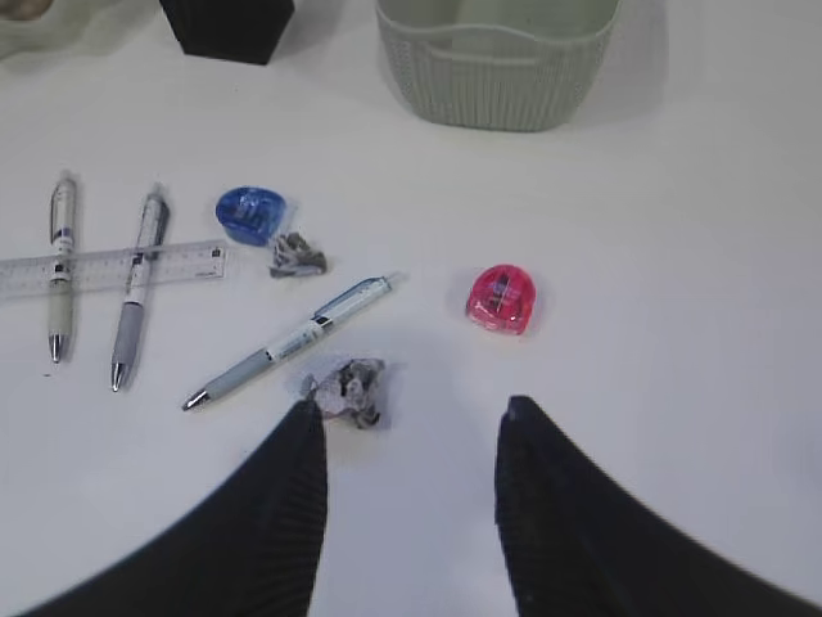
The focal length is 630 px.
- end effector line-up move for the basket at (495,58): right 2.3 inches and up 1.6 inches
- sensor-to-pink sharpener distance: 14.4 inches
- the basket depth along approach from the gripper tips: 11.8 inches
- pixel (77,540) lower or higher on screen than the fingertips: lower
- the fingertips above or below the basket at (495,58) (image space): below
